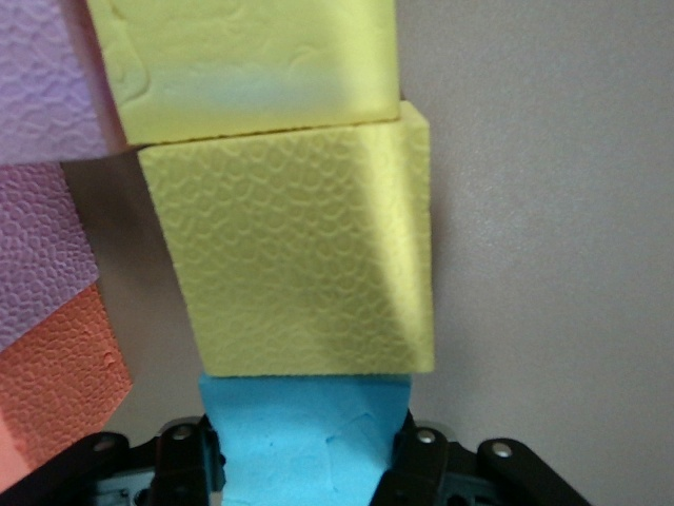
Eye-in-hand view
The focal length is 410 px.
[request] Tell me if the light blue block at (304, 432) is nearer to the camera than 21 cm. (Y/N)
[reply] Y
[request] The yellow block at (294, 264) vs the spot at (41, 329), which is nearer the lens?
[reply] The yellow block at (294, 264) is nearer the lens.
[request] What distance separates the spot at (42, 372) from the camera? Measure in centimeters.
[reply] Approximately 14.8 cm.
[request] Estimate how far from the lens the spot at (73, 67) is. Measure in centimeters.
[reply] It's 7.9 cm away.
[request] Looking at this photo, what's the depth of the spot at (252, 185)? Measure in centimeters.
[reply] It's 8.8 cm away.
